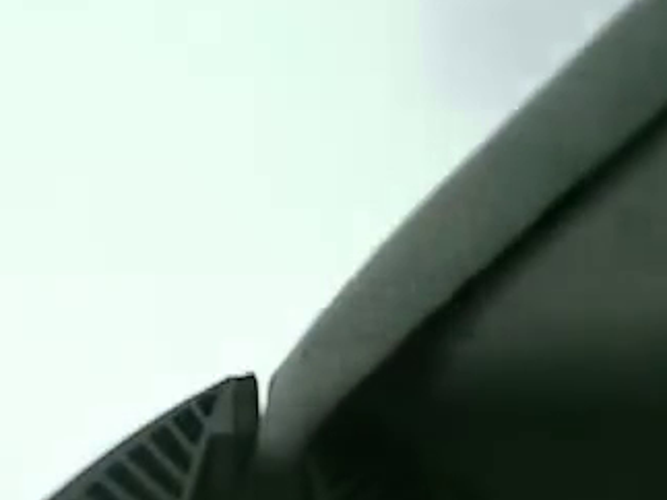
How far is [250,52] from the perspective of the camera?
0.865ft

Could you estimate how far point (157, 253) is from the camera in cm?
29.5

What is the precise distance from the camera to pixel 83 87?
10.47 inches

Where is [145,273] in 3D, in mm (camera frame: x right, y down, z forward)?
(-60, 8, 298)

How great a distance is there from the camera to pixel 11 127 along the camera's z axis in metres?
0.271

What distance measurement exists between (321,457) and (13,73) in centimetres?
18.7

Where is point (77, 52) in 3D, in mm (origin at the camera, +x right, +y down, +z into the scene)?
(-72, -55, 261)

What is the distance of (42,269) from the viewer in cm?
29.6

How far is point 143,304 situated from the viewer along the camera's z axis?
304 millimetres

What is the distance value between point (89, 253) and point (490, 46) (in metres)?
0.138

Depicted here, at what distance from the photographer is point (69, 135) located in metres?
0.272

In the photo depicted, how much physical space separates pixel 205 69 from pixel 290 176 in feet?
0.139

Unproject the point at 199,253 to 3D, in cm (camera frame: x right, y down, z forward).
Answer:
(-4.3, 0.1, 29.6)

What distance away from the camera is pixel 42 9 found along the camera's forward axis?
10.05 inches

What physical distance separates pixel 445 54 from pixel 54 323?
15.2 centimetres

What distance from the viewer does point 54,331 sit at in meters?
0.307

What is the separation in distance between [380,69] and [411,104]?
0.048 feet
